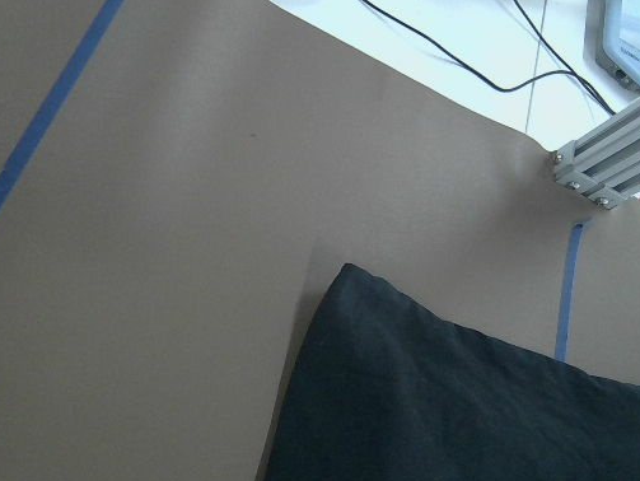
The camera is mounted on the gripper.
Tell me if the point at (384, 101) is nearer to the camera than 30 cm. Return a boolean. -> false
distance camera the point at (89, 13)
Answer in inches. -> Estimated at 15.9 in.
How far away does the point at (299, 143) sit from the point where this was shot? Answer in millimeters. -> 429 mm.
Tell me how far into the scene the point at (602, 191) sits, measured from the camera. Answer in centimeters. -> Approximately 49.8 cm.
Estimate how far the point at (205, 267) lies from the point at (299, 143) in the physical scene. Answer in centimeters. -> About 11.9 cm, straight-line.
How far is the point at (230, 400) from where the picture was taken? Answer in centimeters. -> About 34.9 cm.
